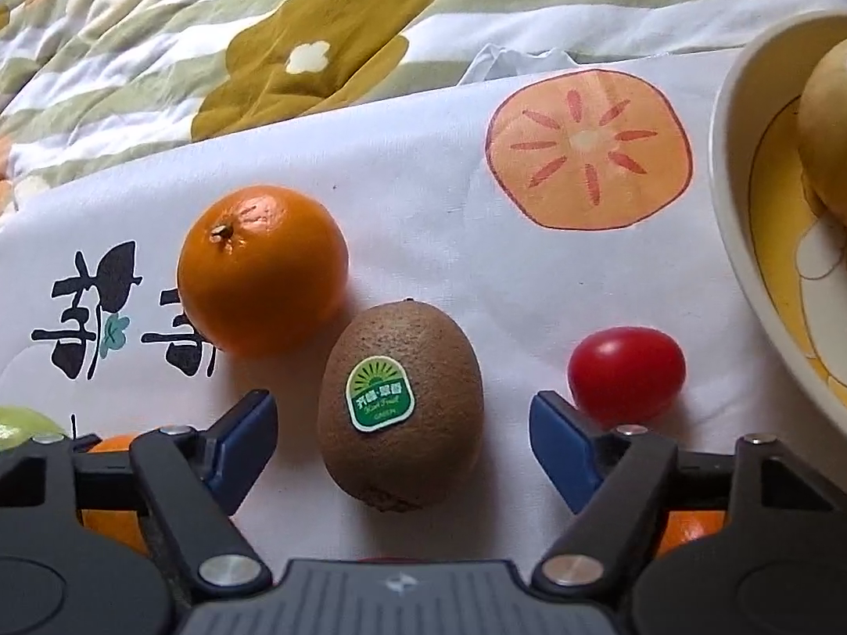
The kiwi sits 6.0 in from the camera.
Measured across, the kiwi comes to 1.8 in.
From the look of it, the bowl is 6.0 in from the camera.
Along the camera's viewing axis, the red tomato is 6.1 in out.
